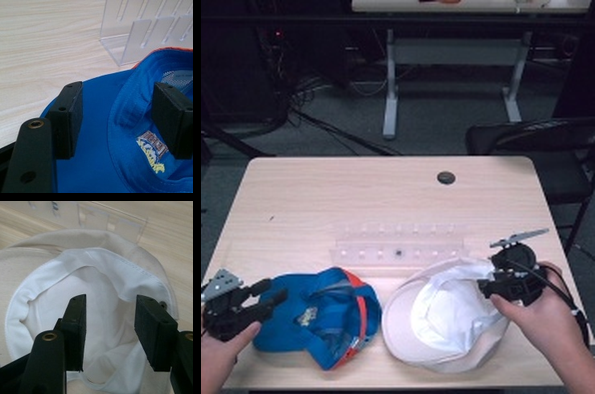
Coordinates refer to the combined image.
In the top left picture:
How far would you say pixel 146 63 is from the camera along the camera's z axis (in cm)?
18.4

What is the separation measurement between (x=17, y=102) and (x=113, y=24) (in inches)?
6.87

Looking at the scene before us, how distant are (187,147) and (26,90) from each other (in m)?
0.17

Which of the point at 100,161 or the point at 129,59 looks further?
the point at 129,59

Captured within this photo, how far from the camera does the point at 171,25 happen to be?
8.65 inches

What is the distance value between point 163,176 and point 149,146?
0.099 ft

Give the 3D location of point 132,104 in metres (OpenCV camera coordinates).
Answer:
(0.035, 0.008, 0.167)

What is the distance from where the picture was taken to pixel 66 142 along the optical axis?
0.08 meters

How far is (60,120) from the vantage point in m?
0.08

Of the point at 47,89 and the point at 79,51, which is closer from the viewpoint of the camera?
the point at 47,89

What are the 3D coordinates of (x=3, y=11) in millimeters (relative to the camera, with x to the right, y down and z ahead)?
(-148, -137, 286)

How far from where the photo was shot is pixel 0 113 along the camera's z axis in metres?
0.18

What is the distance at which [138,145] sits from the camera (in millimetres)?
170

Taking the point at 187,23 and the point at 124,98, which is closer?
the point at 124,98

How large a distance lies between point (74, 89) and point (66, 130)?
0.093ft

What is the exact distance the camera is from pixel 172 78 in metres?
0.21

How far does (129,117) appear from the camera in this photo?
0.17 meters
